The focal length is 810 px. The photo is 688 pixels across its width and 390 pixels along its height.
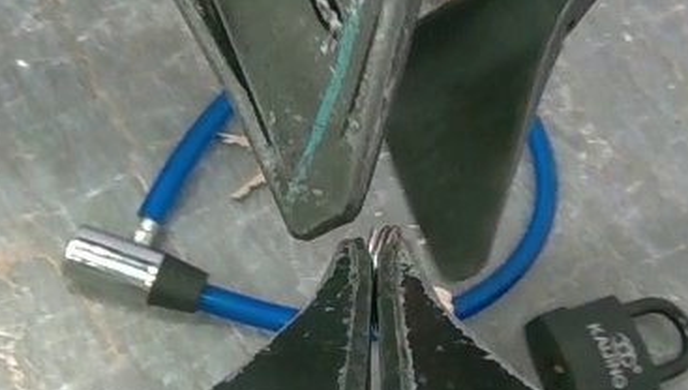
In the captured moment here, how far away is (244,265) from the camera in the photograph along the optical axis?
0.392 metres

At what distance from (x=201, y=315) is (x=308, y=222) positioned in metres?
0.249

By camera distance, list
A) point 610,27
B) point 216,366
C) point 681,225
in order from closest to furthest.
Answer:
point 216,366, point 681,225, point 610,27

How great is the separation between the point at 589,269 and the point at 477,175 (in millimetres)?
227

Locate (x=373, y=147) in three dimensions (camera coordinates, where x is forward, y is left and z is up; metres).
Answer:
(0.142, -0.005, 0.008)

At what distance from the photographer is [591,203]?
1.460 feet

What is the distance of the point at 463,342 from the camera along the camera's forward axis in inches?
3.79

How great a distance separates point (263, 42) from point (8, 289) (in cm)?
26.4

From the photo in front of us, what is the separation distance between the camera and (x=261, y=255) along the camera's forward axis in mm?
396

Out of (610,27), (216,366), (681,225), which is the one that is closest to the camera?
(216,366)

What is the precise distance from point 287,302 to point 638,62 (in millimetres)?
271

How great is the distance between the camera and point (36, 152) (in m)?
0.396

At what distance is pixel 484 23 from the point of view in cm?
23.2

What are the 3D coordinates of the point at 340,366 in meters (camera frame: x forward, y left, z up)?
(0.089, 0.000, -0.019)

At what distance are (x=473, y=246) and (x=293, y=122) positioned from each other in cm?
9.3

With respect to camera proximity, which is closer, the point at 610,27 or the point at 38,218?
the point at 38,218

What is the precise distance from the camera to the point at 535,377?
396 mm

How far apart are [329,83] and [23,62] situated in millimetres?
317

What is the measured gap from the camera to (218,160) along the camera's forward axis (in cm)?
41.3

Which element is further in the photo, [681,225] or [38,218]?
[681,225]

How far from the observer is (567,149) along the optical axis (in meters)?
0.458

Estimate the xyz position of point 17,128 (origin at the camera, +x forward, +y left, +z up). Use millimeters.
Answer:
(400, 158, 33)
